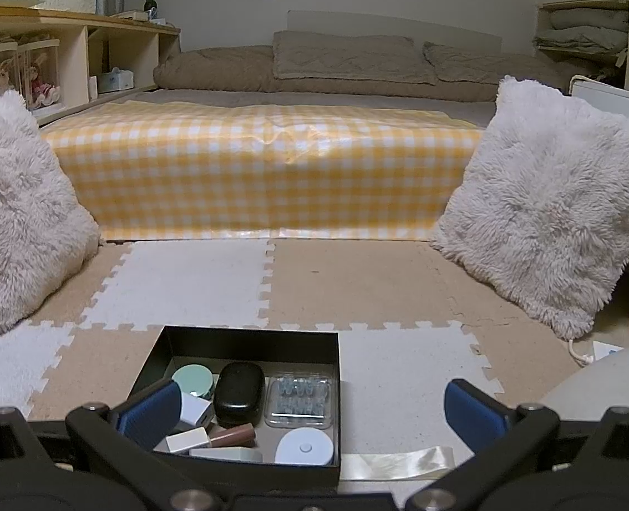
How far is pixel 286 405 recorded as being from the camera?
0.421 meters

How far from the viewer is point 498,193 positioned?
62.7cm

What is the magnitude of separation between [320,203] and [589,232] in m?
0.482

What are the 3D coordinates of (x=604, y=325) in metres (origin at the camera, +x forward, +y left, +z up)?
(0.559, -0.485, -0.109)

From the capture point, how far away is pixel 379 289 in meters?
0.651

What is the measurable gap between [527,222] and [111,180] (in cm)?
74.5

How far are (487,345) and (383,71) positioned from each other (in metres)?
1.540

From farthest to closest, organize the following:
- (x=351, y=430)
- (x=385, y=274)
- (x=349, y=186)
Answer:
(x=349, y=186) → (x=385, y=274) → (x=351, y=430)

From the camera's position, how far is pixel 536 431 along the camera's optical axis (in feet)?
0.230

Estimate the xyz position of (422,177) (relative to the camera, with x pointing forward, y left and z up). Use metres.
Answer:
(0.753, -0.203, 0.148)

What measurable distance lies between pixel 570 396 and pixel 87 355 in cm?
57.4

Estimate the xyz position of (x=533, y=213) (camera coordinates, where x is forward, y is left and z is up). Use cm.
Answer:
(56.6, -33.3, 6.8)

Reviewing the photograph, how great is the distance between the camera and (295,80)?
5.486 ft

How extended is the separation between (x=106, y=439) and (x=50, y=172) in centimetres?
74.0

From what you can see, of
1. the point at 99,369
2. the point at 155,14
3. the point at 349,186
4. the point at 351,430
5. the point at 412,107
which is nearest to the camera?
the point at 351,430

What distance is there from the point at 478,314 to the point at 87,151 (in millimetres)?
753

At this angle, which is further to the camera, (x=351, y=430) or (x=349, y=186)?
(x=349, y=186)

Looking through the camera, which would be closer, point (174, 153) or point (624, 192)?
point (624, 192)

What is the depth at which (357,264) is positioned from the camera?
0.723 meters

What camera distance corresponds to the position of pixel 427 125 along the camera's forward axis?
0.769 m

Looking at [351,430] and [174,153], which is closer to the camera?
[351,430]

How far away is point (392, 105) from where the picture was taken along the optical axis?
1632 mm

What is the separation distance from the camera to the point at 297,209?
0.788 meters
